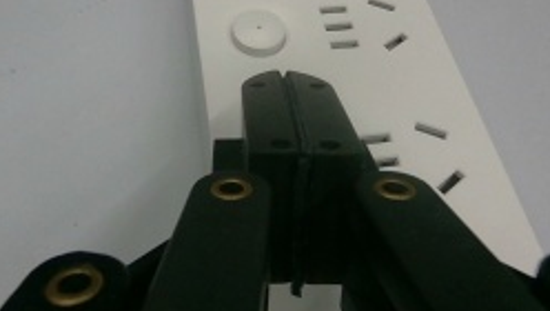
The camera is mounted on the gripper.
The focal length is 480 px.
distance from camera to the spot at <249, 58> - 5in
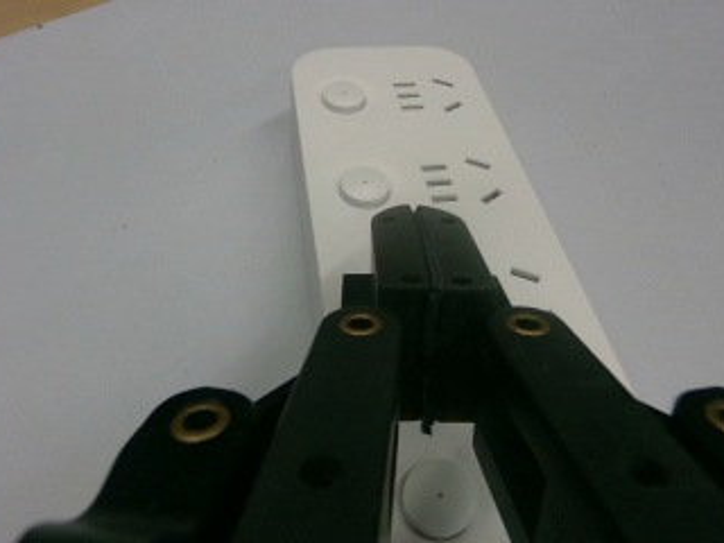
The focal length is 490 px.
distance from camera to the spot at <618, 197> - 8in
